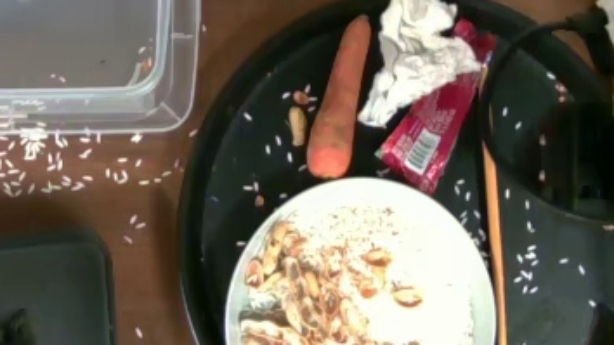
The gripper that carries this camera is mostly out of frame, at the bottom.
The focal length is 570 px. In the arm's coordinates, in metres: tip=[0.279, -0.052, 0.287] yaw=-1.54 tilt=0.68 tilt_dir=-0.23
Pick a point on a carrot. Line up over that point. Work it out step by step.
Carrot: pixel (333, 129)
Going straight down, the gripper lands at: (225, 273)
Offset right in the picture ≈ 0.068 m
Offset up in the picture ≈ 0.097 m
Picture right, in the arm's axes = (cos(yaw), sin(yaw)) = (cos(-1.54), sin(-1.54)) = (0.031, -1.000)
Picture up, in the arm's axes = (-sin(yaw), cos(yaw)) = (1.000, 0.031)
Move = offset right × picture right + offset up × picture up = 0.068 × (0.031, -1.000) + 0.097 × (1.000, 0.031) = (0.099, -0.065) m
Goal = tip + move = (0.279, -0.052) + (0.099, -0.065) = (0.378, -0.117) m
Distance to move = √(0.099² + (-0.065)²) = 0.118 m
Lined up before the move (within 0.02 m)? 0.118 ≥ 0.02, so no
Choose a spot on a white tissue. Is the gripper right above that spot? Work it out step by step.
White tissue: pixel (429, 58)
Going straight down, the gripper lands at: (225, 273)
Offset right in the picture ≈ 0.138 m
Offset up in the picture ≈ 0.153 m
Picture right, in the arm's axes = (cos(yaw), sin(yaw)) = (cos(-1.54), sin(-1.54)) = (0.031, -1.000)
Picture up, in the arm's axes = (-sin(yaw), cos(yaw)) = (1.000, 0.031)
Move = offset right × picture right + offset up × picture up = 0.138 × (0.031, -1.000) + 0.153 × (1.000, 0.031) = (0.157, -0.133) m
Goal = tip + move = (0.279, -0.052) + (0.157, -0.133) = (0.436, -0.185) m
Distance to move = √(0.157² + (-0.133)²) = 0.206 m
Lined up (within 0.02 m)? 0.206 ≥ 0.02, so no
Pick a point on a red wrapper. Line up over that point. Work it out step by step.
Red wrapper: pixel (417, 146)
Going straight down, the gripper lands at: (225, 273)
Offset right in the picture ≈ 0.135 m
Offset up in the picture ≈ 0.092 m
Picture right, in the arm's axes = (cos(yaw), sin(yaw)) = (cos(-1.54), sin(-1.54)) = (0.031, -1.000)
Picture up, in the arm's axes = (-sin(yaw), cos(yaw)) = (1.000, 0.031)
Move = offset right × picture right + offset up × picture up = 0.135 × (0.031, -1.000) + 0.092 × (1.000, 0.031) = (0.096, -0.132) m
Goal = tip + move = (0.279, -0.052) + (0.096, -0.132) = (0.375, -0.184) m
Distance to move = √(0.096² + (-0.132)²) = 0.163 m
Lined up before the move (within 0.02 m)? 0.163 ≥ 0.02, so no
